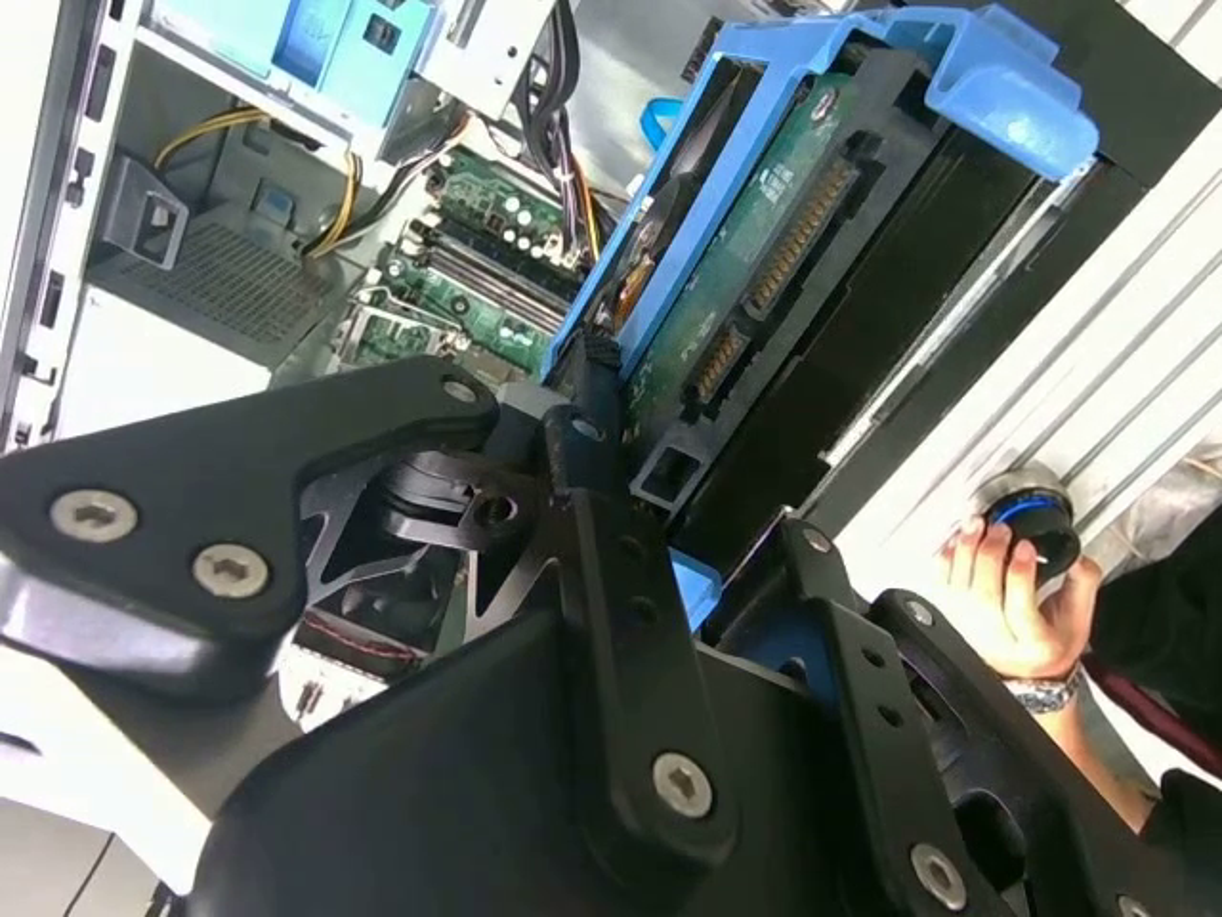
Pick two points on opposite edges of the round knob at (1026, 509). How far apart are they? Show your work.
Actual size ≈ 7.4 cm
Endpoints: (1000, 475), (1069, 564)
Apparent size = √((1069 − 1000)² + (564 − 475)²) = 113 px
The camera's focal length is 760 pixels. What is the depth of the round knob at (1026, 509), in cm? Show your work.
Distance = focal length × actual size / apparent size = 760 × 7.4 / 113 = 49.8 cm
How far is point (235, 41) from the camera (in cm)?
25.6
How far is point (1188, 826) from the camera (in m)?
0.709
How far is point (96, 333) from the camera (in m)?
0.323
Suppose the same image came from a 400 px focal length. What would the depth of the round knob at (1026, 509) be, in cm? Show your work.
Distance = focal length × actual size / apparent size = 400 × 7.4 / 113 = 26.2 cm
